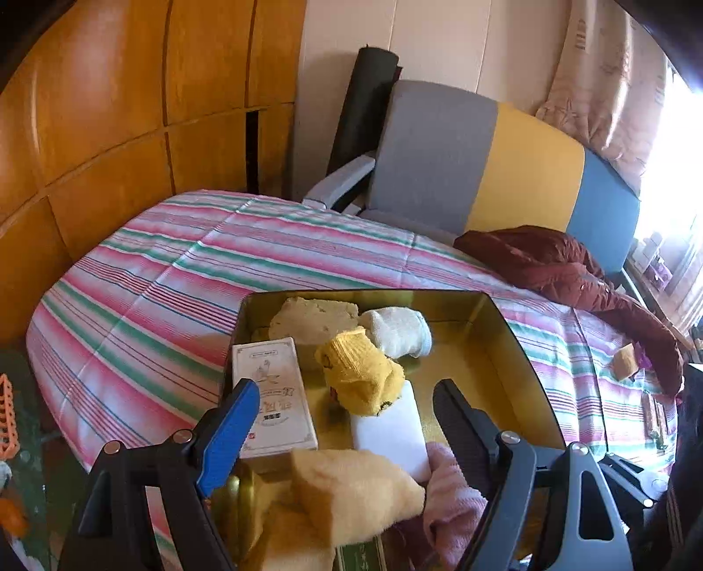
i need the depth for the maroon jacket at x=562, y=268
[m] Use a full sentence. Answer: Along the camera's viewing axis, the maroon jacket at x=562, y=268 is 0.331 meters out.
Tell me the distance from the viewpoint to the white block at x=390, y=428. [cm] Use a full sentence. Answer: Relative to the camera, the white block at x=390, y=428 sits at a depth of 20.0 centimeters.
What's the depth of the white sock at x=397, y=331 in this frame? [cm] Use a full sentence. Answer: The range from the camera to the white sock at x=397, y=331 is 24.8 centimeters.
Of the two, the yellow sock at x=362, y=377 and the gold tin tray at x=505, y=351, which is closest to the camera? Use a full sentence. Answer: Comparing the yellow sock at x=362, y=377 and the gold tin tray at x=505, y=351, the smaller distance from the camera belongs to the yellow sock.
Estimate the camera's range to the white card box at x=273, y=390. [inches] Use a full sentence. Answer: Measured from the camera, the white card box at x=273, y=390 is 7.0 inches away.
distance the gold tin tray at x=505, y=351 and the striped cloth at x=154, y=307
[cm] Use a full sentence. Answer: Measured point to point, the gold tin tray at x=505, y=351 and the striped cloth at x=154, y=307 are 41.8 centimeters apart.
